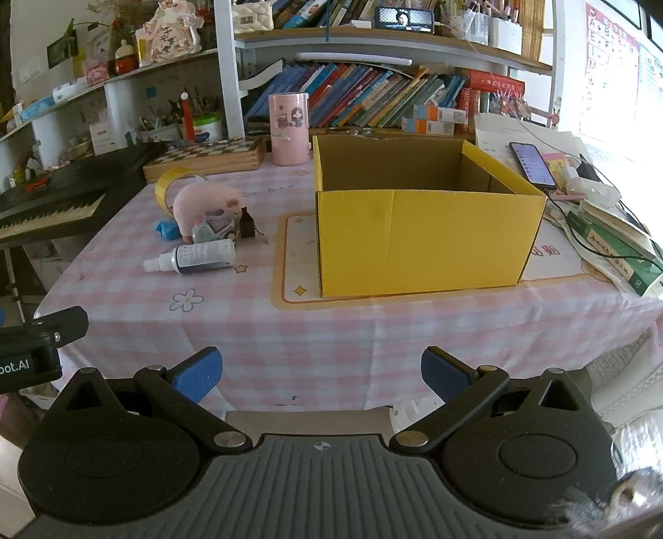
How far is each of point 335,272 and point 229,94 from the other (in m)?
0.63

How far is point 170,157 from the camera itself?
0.65m

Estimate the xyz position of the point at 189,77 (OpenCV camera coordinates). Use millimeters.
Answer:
(-450, -686, 845)

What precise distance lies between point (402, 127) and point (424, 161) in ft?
1.43

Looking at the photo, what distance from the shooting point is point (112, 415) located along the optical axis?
0.06 metres

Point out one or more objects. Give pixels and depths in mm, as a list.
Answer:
- bottle (199,257): 345 mm
- phone (533,164): 535 mm

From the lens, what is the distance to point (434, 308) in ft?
0.99

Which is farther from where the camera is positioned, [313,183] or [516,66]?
[516,66]

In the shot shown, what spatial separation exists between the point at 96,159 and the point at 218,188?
0.67 meters

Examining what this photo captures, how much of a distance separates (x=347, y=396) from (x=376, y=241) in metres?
0.22

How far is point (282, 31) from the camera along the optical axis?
1.908 feet

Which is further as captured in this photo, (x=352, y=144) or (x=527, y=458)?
(x=352, y=144)

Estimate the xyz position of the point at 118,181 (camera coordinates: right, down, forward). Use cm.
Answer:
(-48.1, -22.4, 60.5)

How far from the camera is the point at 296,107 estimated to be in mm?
583

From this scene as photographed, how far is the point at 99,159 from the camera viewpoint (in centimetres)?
71.5

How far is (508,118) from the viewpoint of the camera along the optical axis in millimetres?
630

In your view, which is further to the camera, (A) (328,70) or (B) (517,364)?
(A) (328,70)

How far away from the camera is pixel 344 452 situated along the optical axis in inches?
2.08
